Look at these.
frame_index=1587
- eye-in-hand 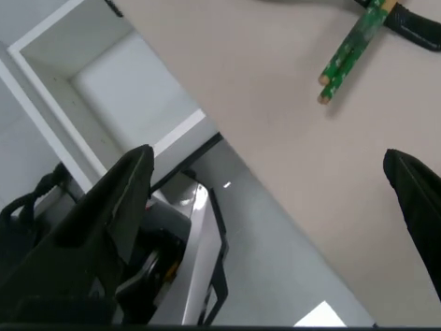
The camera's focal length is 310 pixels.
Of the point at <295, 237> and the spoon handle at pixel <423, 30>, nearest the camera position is the spoon handle at pixel <423, 30>.
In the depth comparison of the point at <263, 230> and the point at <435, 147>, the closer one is the point at <435, 147>.
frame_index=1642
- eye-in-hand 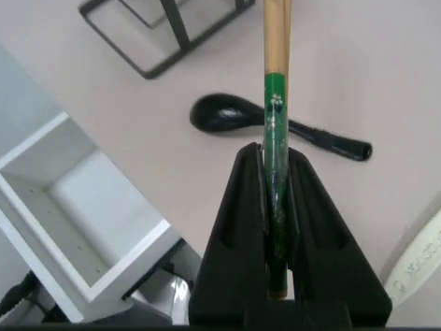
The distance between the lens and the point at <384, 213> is 29 cm.
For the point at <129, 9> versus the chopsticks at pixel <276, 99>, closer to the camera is the chopsticks at pixel <276, 99>.
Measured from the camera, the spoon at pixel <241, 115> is 30 cm away.
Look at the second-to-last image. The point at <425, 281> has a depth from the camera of 22 cm.
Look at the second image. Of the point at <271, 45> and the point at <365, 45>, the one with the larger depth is the point at <365, 45>.
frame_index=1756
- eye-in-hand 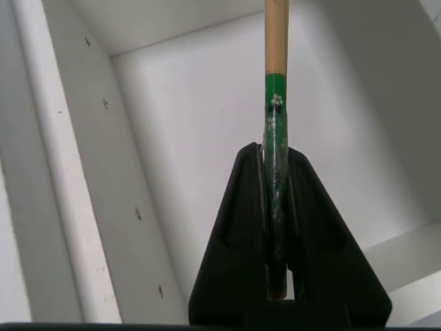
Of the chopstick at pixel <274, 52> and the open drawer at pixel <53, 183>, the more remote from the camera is the open drawer.
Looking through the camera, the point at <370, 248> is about 28 cm away.
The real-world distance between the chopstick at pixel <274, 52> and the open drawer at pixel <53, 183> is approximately 14 cm.
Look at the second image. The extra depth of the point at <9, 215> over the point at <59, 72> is 23 cm.
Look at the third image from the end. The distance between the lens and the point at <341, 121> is 24 cm.
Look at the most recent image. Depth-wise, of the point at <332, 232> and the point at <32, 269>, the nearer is the point at <332, 232>.
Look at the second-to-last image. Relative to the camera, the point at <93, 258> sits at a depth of 66 cm.
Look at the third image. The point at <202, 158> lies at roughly 32 cm from the camera.
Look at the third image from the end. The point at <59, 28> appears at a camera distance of 59 cm.
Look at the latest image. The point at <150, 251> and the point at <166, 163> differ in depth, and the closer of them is the point at <150, 251>.
